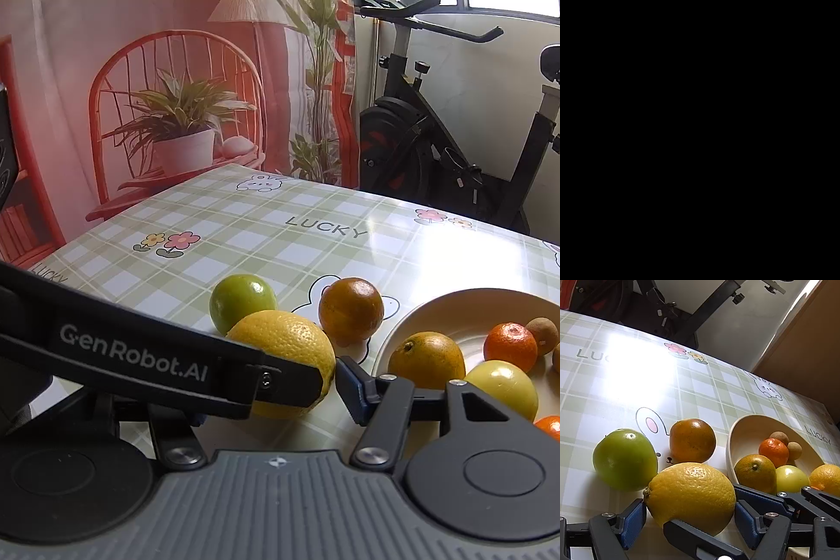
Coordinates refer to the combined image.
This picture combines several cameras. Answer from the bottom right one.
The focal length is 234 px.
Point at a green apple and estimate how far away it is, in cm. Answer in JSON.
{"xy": [625, 460], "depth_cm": 14.9}
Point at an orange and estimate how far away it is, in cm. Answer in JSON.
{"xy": [692, 441], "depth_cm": 19.8}
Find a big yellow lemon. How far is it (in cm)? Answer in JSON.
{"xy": [691, 494], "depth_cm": 13.8}
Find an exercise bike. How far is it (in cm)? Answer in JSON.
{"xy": [663, 300], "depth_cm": 72.8}
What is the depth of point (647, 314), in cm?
91.8
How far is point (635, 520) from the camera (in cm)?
11.6
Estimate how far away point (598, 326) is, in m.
0.316
